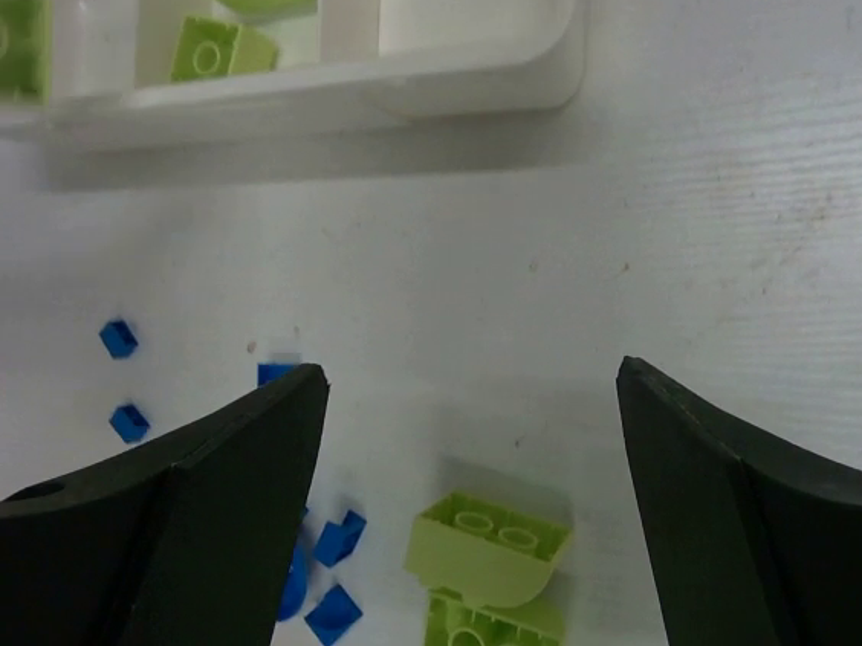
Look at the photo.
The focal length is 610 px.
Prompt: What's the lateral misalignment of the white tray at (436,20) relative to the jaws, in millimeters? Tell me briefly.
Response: I'd say 15 mm left.

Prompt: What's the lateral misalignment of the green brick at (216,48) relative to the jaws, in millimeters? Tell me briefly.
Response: I'd say 102 mm left.

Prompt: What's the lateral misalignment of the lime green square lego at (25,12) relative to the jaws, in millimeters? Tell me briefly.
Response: I'd say 123 mm left.

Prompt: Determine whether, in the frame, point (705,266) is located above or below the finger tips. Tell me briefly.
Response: In the frame, point (705,266) is above the finger tips.

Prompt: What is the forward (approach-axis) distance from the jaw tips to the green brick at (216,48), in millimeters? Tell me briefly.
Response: Close to 145 mm.

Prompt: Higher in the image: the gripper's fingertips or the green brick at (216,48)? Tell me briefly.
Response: The green brick at (216,48) is higher in the image.

